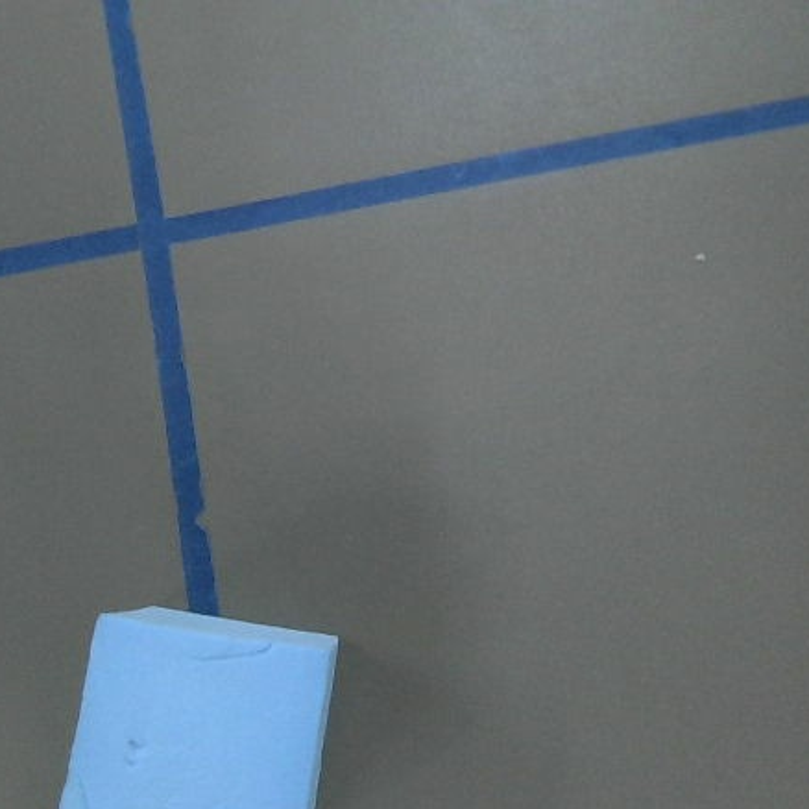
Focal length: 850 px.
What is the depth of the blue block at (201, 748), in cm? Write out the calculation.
Actual size ~ 6.0 cm
Opposite edges: (77, 728), (318, 767)
Size in pixels = sqrt((318 - 77)**2 + (767 - 728)**2) = 244 px
Depth = focal length * actual size / size in pixels = 850 * 6.0 / 244 = 20.9 cm
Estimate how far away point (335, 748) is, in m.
0.27
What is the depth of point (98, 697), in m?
0.21
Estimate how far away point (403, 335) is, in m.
0.28
